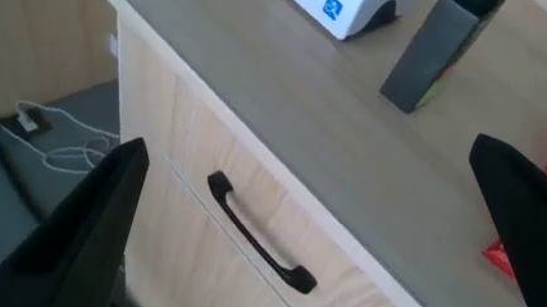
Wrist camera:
viewer distance to the spot at (x=73, y=146)	1368 mm.
more distant of the spot at (x=231, y=260) / the spot at (x=313, y=128)	The spot at (x=231, y=260).
which nearer the spot at (x=187, y=251) or the spot at (x=502, y=189)	The spot at (x=502, y=189).
sensor-to-spot at (x=433, y=147) distance	347 mm.
the spot at (x=231, y=260) / the spot at (x=73, y=146) distance	1106 mm.
viewer distance to the spot at (x=522, y=131)	391 mm.
distance the spot at (x=502, y=189) to the spot at (x=187, y=251)	508 mm.
